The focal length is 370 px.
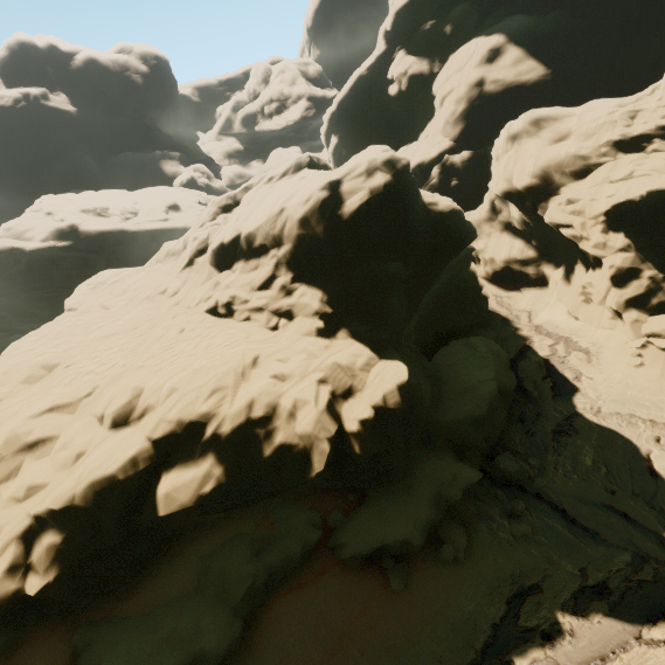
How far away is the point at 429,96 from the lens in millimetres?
36497

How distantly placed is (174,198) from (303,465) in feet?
166

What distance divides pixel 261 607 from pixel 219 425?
17.0 feet

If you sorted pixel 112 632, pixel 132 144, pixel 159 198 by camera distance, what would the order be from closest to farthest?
pixel 112 632, pixel 159 198, pixel 132 144

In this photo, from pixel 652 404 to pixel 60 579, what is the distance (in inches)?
833

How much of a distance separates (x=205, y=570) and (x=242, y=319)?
8.44 m

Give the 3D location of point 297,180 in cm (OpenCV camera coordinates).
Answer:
(-149, -633, 1585)

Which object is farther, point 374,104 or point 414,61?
point 374,104

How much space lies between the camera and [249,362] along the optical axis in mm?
11589

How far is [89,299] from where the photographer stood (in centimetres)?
1921

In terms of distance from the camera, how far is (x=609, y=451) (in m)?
13.6

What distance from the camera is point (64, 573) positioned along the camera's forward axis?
9.58 metres

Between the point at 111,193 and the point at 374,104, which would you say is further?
the point at 111,193

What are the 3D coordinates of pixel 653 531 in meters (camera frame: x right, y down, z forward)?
(9.12, 5.67, 10.83)

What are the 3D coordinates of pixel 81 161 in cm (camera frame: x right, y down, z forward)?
(-4360, -2949, 6413)

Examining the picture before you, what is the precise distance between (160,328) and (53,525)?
7.27 metres

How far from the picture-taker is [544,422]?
1553 centimetres

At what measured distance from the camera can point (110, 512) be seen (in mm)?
9991

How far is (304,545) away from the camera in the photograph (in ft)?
35.6

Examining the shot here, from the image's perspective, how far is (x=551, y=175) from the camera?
2214 centimetres

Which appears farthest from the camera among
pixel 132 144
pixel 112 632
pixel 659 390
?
pixel 132 144

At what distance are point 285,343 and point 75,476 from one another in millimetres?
7298

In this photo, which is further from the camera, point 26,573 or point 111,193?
point 111,193
